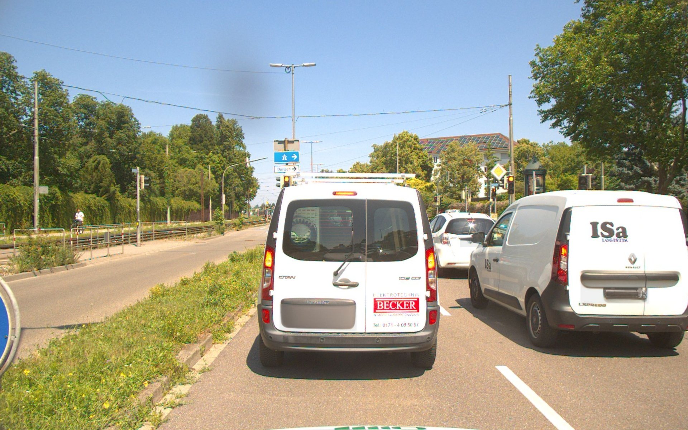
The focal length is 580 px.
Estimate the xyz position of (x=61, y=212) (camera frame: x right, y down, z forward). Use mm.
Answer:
(-22908, 89, 46005)

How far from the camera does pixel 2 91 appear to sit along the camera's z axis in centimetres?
4292

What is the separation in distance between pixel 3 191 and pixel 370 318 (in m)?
40.4

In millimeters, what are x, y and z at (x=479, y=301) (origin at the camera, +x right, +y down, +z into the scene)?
(2129, 1414, 9513)

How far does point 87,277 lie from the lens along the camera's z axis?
1430 cm

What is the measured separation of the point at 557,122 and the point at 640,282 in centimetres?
3962

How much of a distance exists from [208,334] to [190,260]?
43.9 feet

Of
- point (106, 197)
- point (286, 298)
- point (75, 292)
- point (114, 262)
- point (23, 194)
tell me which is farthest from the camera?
point (106, 197)

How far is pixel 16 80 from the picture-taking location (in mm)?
43491

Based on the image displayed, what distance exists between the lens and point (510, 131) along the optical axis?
4155 centimetres

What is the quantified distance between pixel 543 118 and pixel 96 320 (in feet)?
145

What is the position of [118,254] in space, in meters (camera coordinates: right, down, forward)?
(-9.05, 1.59, 22.62)

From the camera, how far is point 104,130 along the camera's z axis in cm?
6562

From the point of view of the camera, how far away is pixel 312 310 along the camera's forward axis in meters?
5.30

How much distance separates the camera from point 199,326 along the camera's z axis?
6.49 meters

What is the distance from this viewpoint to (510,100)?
41552 millimetres

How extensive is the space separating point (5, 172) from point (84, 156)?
2511 cm

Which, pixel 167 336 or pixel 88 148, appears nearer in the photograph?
pixel 167 336

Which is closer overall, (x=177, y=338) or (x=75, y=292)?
(x=177, y=338)

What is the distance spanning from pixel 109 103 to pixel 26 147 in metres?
24.4

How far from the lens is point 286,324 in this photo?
5.27m

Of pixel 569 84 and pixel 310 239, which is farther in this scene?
pixel 569 84

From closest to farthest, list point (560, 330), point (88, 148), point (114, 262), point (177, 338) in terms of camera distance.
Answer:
point (177, 338)
point (560, 330)
point (114, 262)
point (88, 148)
